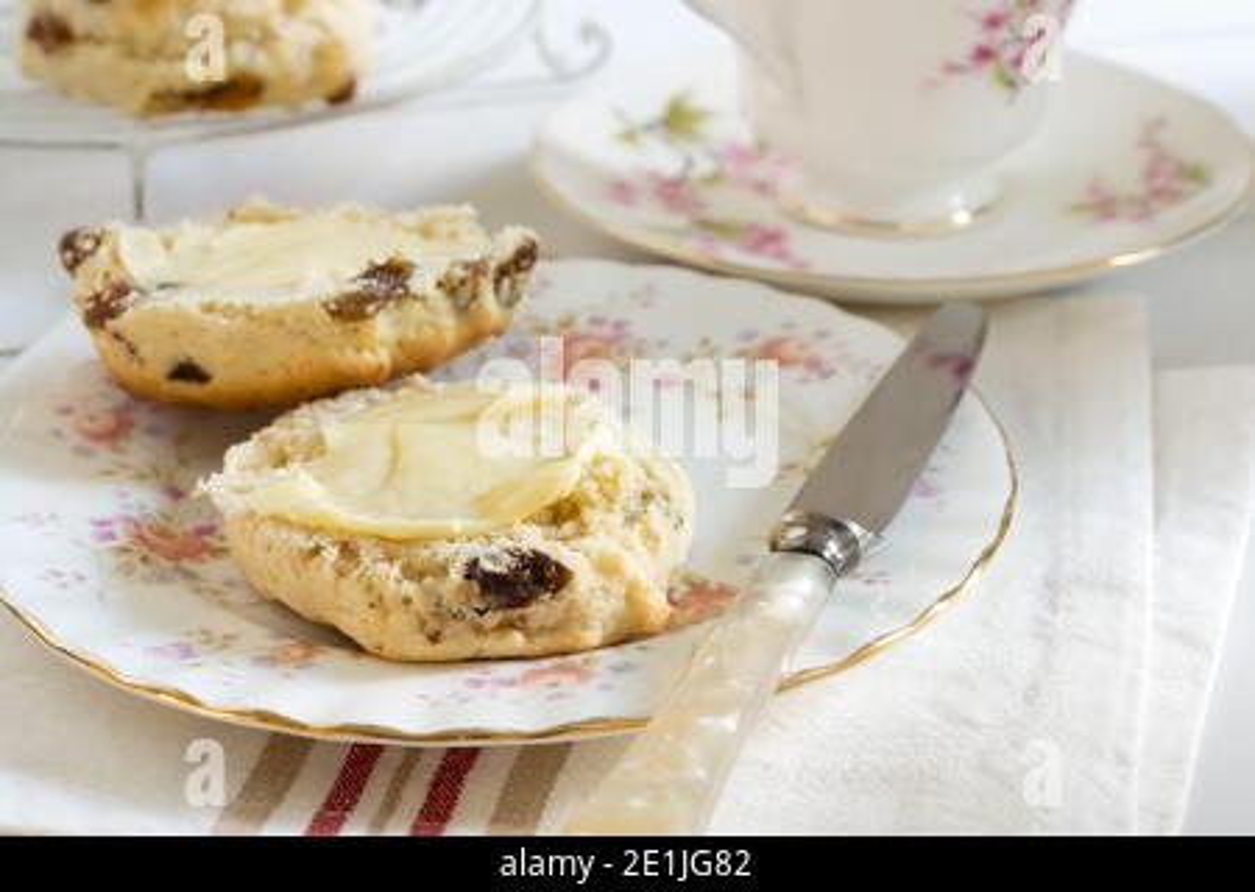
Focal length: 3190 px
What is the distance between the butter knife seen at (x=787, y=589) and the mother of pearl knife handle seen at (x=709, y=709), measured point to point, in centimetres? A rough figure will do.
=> Straight line: 4 centimetres.
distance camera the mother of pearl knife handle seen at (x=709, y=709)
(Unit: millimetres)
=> Roughly 454 millimetres from the viewpoint.
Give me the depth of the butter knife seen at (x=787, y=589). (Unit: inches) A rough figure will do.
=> It's roughly 19 inches from the lens.
